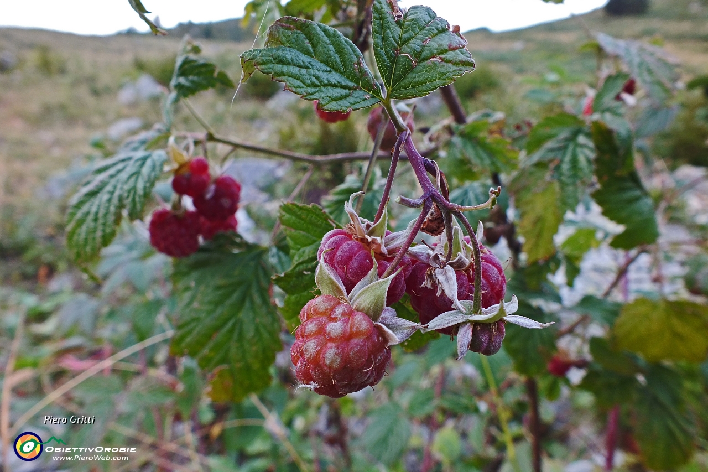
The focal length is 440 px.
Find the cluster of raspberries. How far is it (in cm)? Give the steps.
Position in the image: (356, 337)
Edges: (290, 350), (503, 271)
Span in the image = √((503 − 290)² + (350 − 271)²) = 227 px
Real span ≈ 3.6 cm
Depth = focal length × real span ÷ span in the image = 440 × 3.6 ÷ 227 = 7.0 cm
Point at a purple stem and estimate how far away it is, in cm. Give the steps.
Position in the image: (391, 174)
Edges: (377, 220), (406, 130)
Span in the image = √((406 − 377)² + (220 − 130)²) = 95 px
Real span ≈ 1.6 cm
Depth = focal length × real span ÷ span in the image = 440 × 1.6 ÷ 95 = 7.4 cm
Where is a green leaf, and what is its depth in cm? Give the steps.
Position in the image: (228, 313)
Edges: (215, 241), (243, 397)
Span in the image = √((243 − 215)² + (397 − 241)²) = 158 px
Real span ≈ 4.9 cm
Depth = focal length × real span ÷ span in the image = 440 × 4.9 ÷ 158 = 13.6 cm
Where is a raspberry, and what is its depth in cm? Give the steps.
Position in the image: (338, 348)
Edges: (305, 305), (367, 385)
Span in the image = √((367 − 305)² + (385 − 305)²) = 101 px
Real span ≈ 1.6 cm
Depth = focal length × real span ÷ span in the image = 440 × 1.6 ÷ 101 = 7.0 cm
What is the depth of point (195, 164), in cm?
14.2
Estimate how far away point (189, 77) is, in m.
0.15
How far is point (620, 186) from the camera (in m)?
0.17
